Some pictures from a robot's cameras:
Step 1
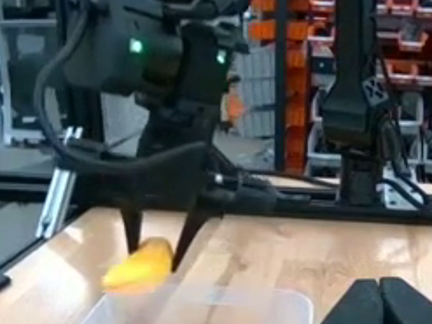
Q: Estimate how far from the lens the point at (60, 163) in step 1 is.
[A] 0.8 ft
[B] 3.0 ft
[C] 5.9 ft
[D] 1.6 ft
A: D
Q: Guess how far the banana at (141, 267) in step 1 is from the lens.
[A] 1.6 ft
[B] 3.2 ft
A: A
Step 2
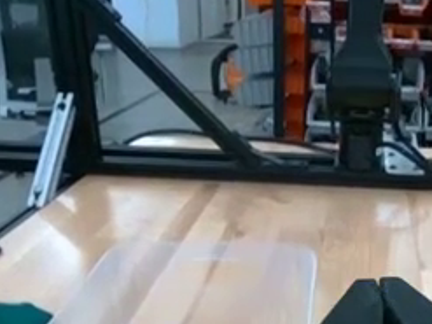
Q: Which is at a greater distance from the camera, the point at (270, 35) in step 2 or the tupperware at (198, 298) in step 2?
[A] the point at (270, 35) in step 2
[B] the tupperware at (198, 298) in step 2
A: A
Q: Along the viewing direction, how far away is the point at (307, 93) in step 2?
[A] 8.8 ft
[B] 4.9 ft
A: A
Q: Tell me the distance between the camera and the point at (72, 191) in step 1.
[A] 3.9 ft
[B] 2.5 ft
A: B
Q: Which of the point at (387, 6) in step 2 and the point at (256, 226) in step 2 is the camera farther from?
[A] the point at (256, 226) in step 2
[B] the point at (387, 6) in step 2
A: B
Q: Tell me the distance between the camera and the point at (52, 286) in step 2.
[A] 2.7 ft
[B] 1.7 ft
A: B
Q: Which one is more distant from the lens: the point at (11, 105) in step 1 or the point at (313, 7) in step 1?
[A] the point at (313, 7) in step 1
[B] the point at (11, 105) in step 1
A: B
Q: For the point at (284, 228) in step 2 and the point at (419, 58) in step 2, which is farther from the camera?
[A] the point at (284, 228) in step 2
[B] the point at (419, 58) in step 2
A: B
